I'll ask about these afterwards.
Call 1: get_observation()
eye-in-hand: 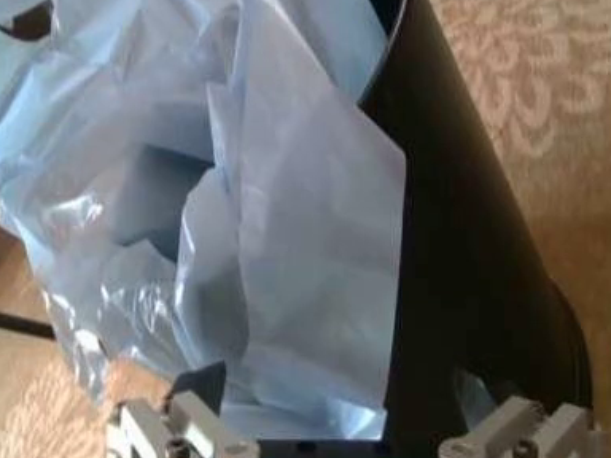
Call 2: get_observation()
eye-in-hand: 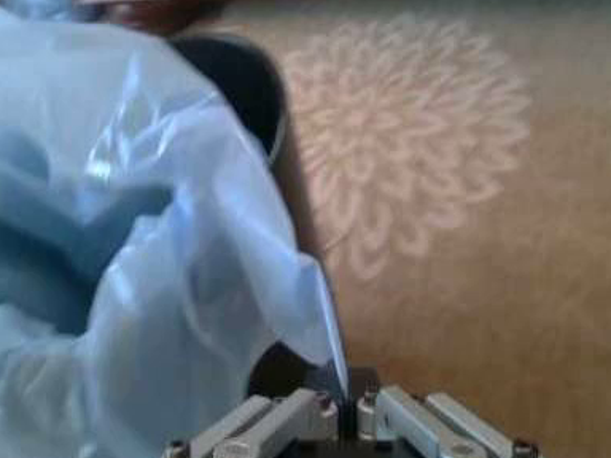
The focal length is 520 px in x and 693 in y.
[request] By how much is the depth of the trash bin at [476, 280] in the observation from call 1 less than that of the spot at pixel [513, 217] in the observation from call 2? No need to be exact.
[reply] 0.27 metres
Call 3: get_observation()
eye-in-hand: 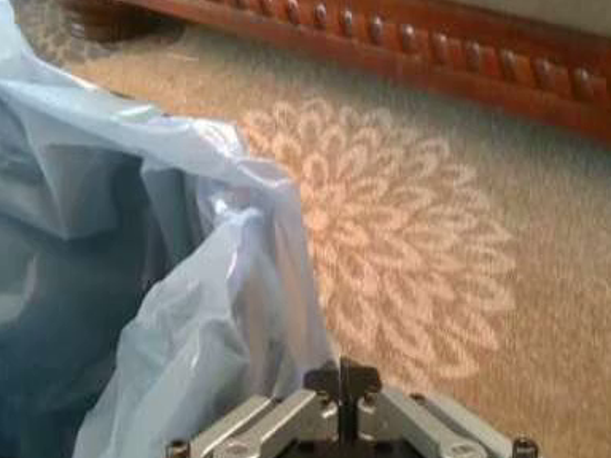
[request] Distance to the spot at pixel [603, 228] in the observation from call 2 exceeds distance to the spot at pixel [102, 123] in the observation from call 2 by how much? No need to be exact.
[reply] 0.28 metres
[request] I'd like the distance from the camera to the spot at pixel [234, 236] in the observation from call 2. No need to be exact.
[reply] 0.19 metres
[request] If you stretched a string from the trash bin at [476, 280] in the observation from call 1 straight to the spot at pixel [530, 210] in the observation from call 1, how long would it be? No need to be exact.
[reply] 0.23 metres
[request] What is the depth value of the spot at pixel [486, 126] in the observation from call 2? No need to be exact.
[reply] 0.64 metres
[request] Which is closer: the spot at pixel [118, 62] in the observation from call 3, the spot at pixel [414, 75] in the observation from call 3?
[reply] the spot at pixel [414, 75] in the observation from call 3
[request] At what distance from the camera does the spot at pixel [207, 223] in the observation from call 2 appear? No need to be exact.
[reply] 0.19 metres
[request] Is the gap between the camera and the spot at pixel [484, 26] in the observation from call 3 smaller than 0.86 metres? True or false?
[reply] true
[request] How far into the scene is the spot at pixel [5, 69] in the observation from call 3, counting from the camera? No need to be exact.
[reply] 0.23 metres
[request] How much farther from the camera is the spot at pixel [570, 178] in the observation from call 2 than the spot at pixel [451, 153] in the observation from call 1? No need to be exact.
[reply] 0.30 metres
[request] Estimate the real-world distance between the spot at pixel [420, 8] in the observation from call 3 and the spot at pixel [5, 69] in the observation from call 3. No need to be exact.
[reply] 0.49 metres
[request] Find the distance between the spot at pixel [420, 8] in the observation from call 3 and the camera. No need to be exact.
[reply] 0.61 metres
